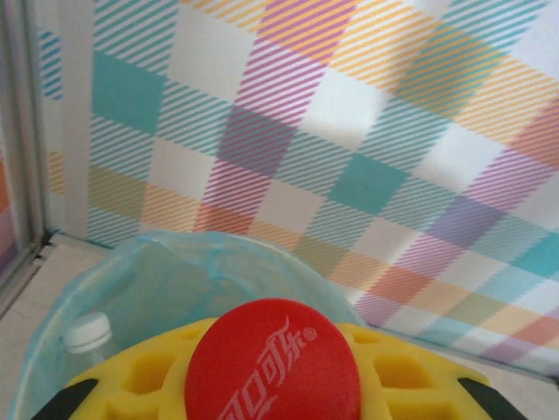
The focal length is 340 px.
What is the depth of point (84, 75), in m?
0.423
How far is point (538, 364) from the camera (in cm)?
79.6
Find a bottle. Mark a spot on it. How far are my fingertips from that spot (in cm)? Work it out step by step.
Where the fingertips would meet: pixel (277, 341), depth ≈ 9.3 cm
Bottle: pixel (272, 363), depth ≈ 6.1 cm
Ahead = object depth - fingertip depth = 6.1 - 9.3 = -3.2 cm
Right of the fingertips ≈ -0.1 cm
Down from the fingertips ≈ -0.8 cm
Total distance = sqrt(ahead^2 + right^2 + down^2) = sqrt((-3.2)^2 + (-0.1)^2 + (-0.8)^2) = 3.3 cm
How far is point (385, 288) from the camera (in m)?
0.653
